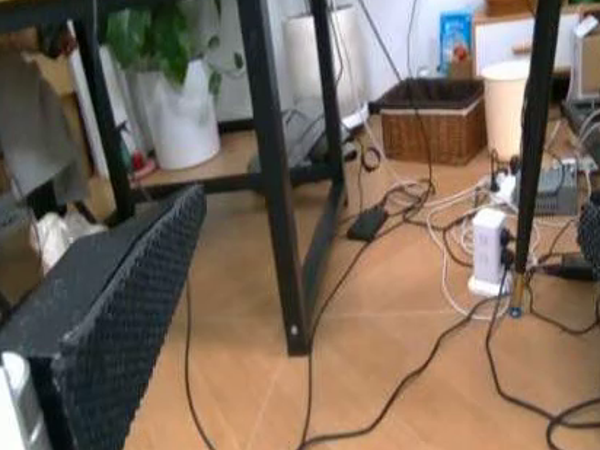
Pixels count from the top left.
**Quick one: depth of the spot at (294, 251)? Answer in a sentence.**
Its depth is about 112 cm.

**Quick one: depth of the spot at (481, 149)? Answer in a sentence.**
Its depth is about 193 cm.

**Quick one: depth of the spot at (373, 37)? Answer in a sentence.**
Its depth is about 253 cm.

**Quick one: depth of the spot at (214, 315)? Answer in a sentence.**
Its depth is about 141 cm.

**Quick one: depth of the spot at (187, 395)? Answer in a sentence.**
Its depth is about 115 cm.

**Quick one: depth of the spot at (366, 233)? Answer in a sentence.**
Its depth is about 156 cm.

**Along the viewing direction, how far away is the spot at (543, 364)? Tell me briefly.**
Approximately 97 cm.

